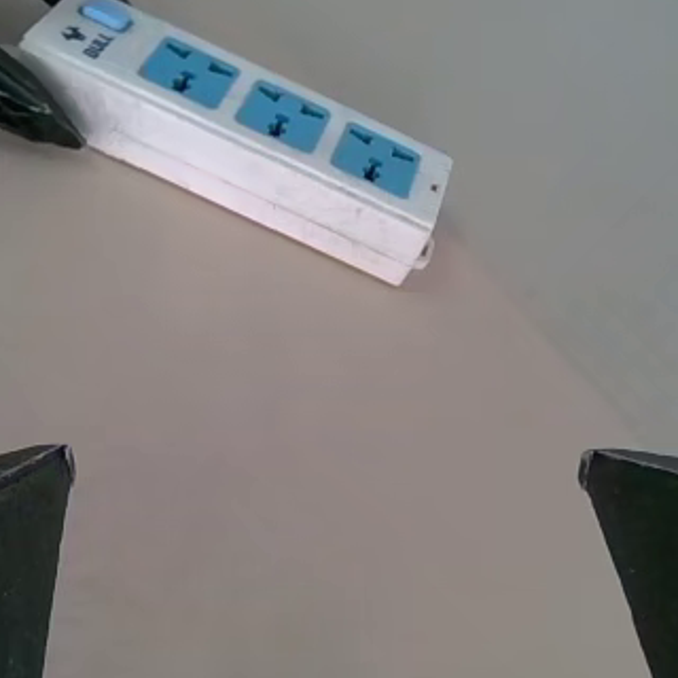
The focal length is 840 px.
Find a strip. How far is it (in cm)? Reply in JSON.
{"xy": [265, 109], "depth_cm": 34.1}
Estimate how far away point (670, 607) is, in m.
0.084
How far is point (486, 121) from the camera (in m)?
0.462
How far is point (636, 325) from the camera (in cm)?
40.4
